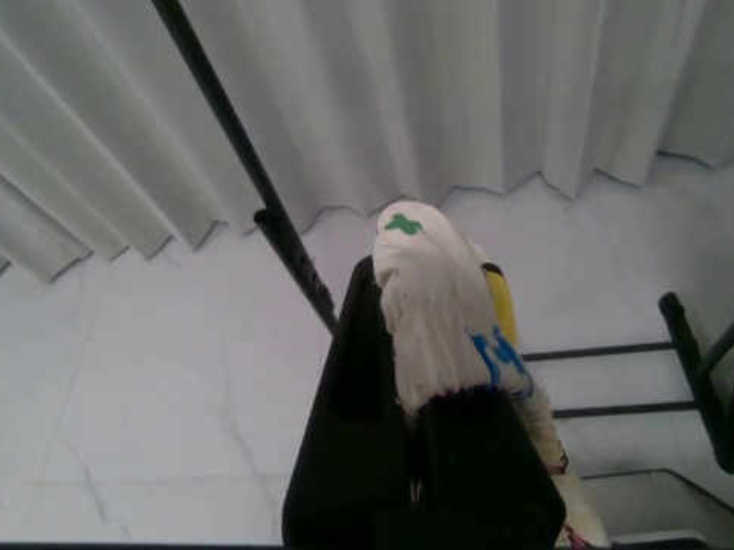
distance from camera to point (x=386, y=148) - 1.40 m
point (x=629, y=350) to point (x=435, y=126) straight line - 0.73 m
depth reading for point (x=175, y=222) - 1.54 m
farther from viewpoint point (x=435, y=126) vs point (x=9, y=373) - point (x=9, y=373)
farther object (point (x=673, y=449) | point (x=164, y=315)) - point (x=164, y=315)
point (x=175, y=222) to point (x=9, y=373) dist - 0.73 m
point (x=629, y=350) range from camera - 1.17 m
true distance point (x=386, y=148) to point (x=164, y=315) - 0.85 m
